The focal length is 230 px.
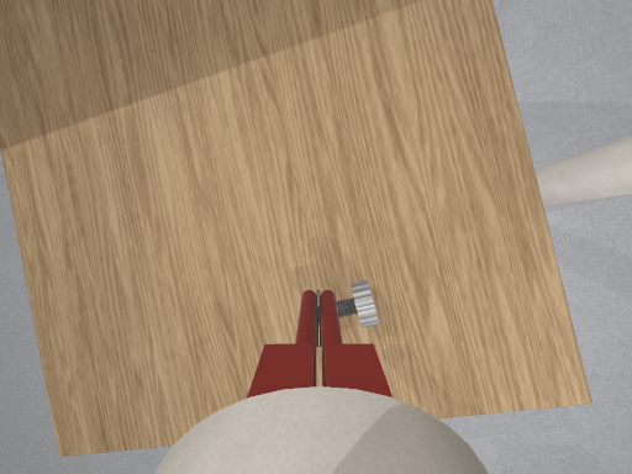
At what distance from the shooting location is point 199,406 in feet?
1.023

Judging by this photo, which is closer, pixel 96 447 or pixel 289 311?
pixel 289 311

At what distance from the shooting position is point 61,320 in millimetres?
344

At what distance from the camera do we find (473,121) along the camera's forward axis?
259mm

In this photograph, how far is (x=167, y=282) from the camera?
31.7 centimetres

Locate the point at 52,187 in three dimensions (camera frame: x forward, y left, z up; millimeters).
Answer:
(344, 393, 75)

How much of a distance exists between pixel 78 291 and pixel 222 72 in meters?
0.375

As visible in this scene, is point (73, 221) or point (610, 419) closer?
point (73, 221)

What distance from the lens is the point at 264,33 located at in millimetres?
294

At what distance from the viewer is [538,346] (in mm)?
251

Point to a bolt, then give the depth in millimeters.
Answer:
(362, 305), 233 millimeters

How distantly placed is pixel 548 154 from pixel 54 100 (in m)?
1.340

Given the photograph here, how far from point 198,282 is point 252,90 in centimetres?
26.1

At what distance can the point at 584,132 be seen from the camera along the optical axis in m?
0.828

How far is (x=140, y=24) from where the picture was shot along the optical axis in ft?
1.051

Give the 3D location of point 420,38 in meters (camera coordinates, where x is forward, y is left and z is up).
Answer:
(0.267, -0.120, 0.229)

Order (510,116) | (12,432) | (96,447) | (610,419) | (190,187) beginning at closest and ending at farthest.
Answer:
(510,116), (190,187), (96,447), (610,419), (12,432)

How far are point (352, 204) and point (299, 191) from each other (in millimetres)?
68
